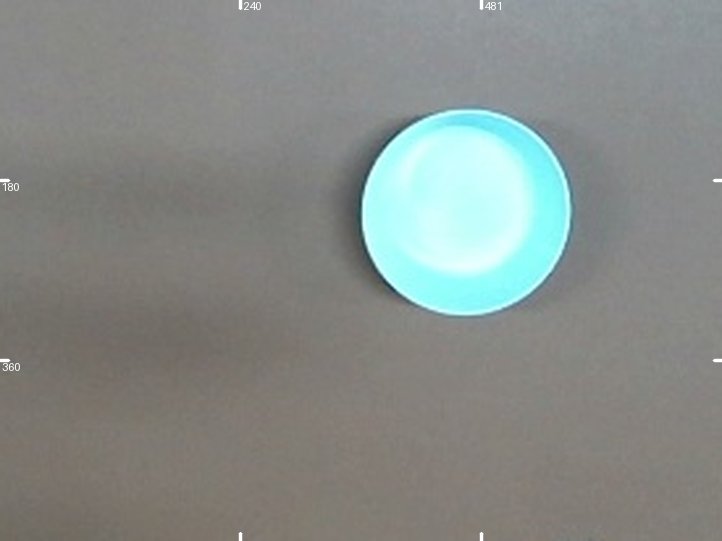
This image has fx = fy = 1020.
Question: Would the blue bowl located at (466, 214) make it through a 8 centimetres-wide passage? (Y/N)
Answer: N

